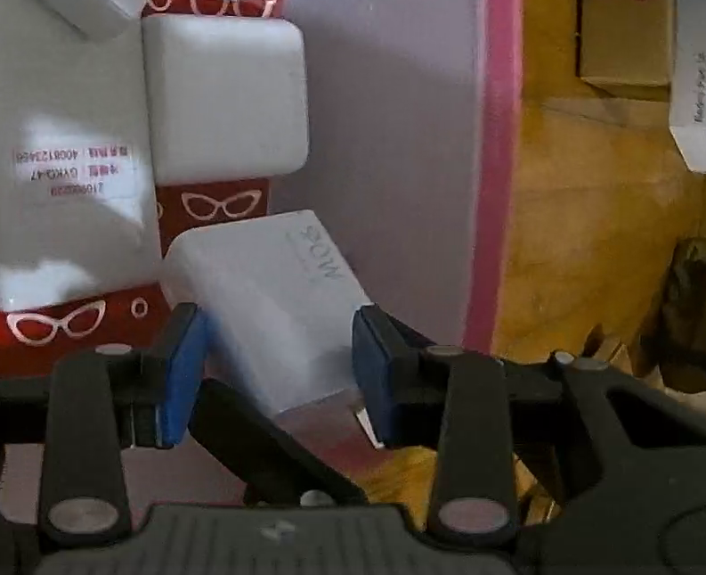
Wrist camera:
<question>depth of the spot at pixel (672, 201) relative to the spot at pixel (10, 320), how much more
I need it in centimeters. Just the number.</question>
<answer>95.5</answer>
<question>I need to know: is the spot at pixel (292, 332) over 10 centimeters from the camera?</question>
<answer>yes</answer>
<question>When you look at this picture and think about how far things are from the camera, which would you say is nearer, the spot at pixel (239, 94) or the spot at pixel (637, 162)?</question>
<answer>spot at pixel (239, 94)</answer>
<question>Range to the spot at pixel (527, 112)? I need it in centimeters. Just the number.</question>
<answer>51.5</answer>
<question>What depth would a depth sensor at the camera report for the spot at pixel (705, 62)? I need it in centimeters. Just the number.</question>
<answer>51.9</answer>
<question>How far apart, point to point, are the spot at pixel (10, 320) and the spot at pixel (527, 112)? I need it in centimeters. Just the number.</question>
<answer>44.7</answer>
